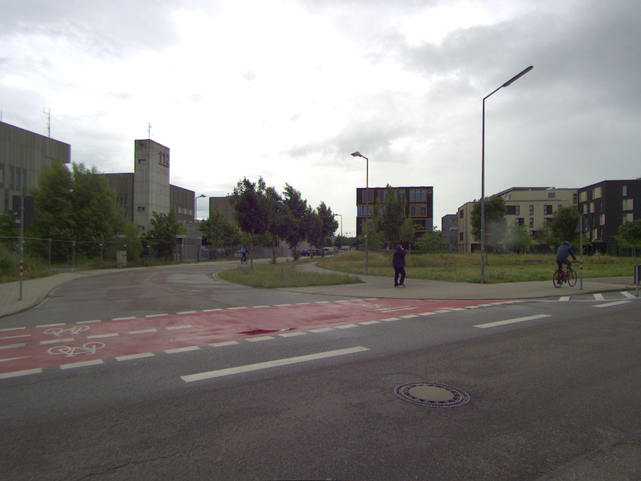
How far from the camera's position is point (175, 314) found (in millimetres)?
9023

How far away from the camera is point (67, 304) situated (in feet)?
34.3

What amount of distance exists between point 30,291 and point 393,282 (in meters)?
13.8

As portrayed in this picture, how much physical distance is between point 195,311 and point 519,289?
1206 cm

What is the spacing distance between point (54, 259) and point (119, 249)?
4499mm

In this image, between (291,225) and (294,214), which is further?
(294,214)

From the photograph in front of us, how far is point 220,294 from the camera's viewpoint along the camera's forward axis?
42.3 feet

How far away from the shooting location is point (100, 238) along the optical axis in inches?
1170

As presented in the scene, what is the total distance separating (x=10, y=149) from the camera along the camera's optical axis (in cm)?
7231

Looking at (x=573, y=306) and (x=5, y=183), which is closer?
(x=573, y=306)

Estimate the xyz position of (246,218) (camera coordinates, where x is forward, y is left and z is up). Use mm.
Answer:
(26518, 5028, 1438)

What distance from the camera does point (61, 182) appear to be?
32.0m

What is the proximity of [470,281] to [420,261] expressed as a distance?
1806 centimetres

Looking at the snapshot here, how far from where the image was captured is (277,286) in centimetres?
1619

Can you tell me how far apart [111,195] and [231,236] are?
817 inches

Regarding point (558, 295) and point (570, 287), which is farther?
point (570, 287)

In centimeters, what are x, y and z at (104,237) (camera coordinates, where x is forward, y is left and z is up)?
(3324, 1845, 22)

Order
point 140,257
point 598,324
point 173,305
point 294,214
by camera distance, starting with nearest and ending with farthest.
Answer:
1. point 598,324
2. point 173,305
3. point 140,257
4. point 294,214

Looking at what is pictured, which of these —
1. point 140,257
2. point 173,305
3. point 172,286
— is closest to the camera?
point 173,305

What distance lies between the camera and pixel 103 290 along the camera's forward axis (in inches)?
543

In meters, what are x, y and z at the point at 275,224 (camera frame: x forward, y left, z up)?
(36.15, 4.12, 1.42)

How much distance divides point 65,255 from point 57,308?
25.6 meters

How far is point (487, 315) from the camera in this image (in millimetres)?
9344
